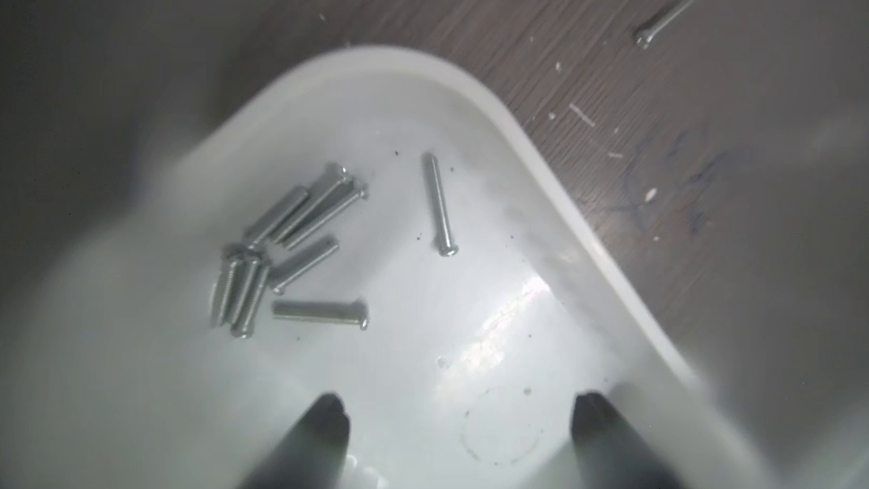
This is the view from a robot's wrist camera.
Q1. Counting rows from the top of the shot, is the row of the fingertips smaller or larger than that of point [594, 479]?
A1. Smaller.

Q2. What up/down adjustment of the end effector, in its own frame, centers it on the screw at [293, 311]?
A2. Down 2.0cm.

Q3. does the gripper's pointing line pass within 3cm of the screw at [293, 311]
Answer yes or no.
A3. No.

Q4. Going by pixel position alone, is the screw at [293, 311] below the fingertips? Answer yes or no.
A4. No.

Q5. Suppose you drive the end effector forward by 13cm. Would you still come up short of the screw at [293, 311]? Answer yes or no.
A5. No.

